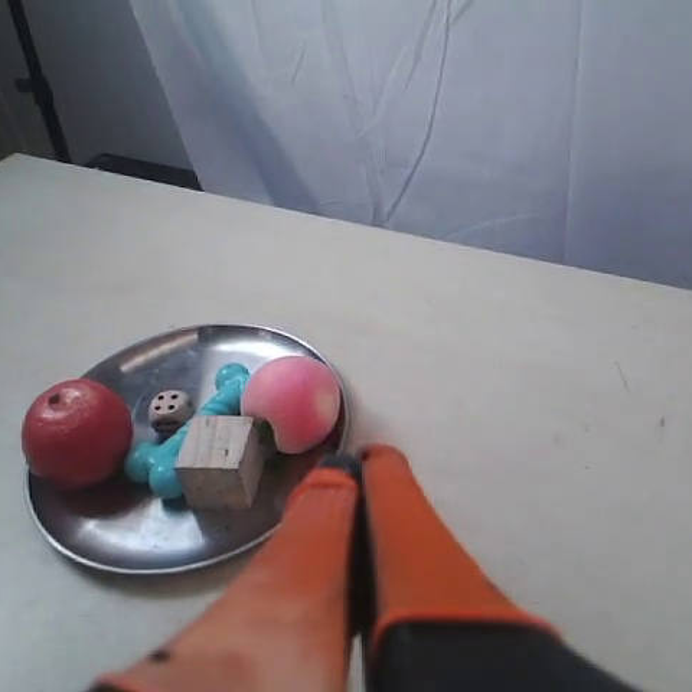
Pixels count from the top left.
### Estimate the distance between the camera and the dark stand at (36, 74). [cm]
108.0 centimetres

### Estimate the distance between the camera and the plate at (123, 535). [cm]
52.7 centimetres

### Estimate the distance between the camera and the peach at (291, 405). [cm]
53.5 centimetres

### I'd like to know the width of the peach at (291, 405). [cm]
7.4 centimetres

